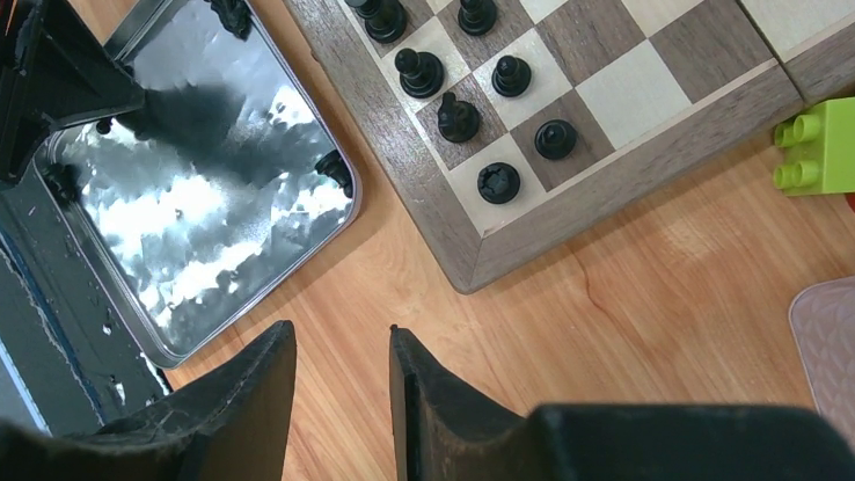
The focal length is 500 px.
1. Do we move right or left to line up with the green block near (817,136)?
Right.
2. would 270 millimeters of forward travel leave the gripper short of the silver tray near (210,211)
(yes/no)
No.
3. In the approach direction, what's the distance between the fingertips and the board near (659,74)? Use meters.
Around 0.098 meters.
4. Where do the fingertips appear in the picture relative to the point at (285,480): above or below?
Above.
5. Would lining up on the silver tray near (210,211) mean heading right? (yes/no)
No.
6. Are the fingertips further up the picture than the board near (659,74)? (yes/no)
No.
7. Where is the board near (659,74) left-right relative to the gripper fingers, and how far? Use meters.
Right: 0.120 meters.
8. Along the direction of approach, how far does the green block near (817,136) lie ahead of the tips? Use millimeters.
Around 66 millimeters.
